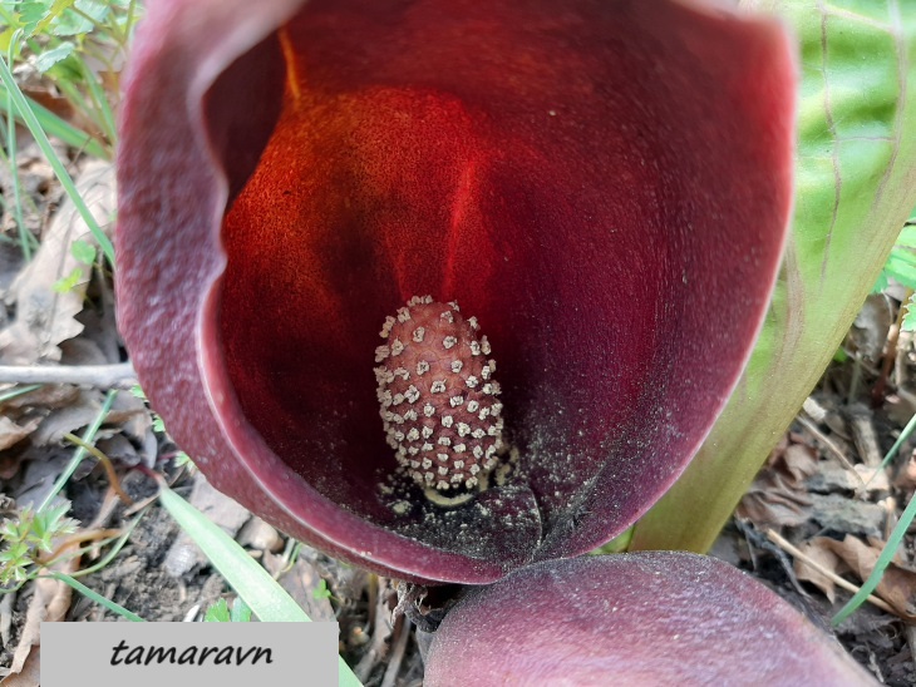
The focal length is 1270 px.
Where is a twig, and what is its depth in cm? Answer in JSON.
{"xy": [825, 571], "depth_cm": 16.4}
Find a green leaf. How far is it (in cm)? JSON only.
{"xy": [240, 569], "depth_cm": 13.1}
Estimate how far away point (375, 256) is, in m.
0.141
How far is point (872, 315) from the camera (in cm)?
19.6
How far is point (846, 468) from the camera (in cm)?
18.3
